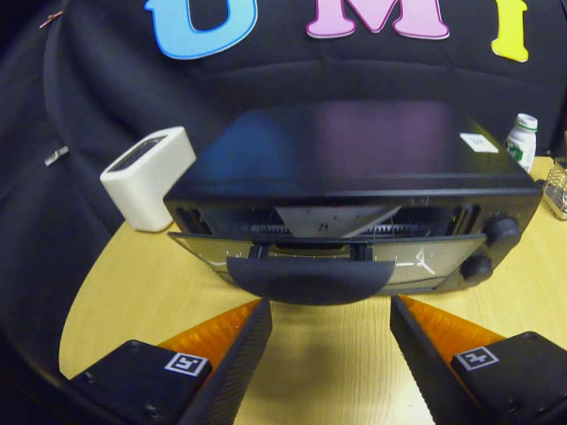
> Camera-to-white boxy slot toaster at pixel 147,178 range?
I'd say 407 mm.
> farther from camera: the surface at 459,367 or the surface at 540,121?
That would be the surface at 540,121.
> Depth estimate for the surface at 135,220, please.
439 mm, roughly.
> Could you work out the distance between the surface at 251,311 and the white boxy slot toaster at pixel 147,178?
Looks like 375 mm.
> Report the point-to-point distance between the surface at 540,121 and the surface at 517,52.
I get 335 mm.
> Which one is more distant from the lens: the surface at 251,311 or the surface at 437,97?
The surface at 437,97, by depth.
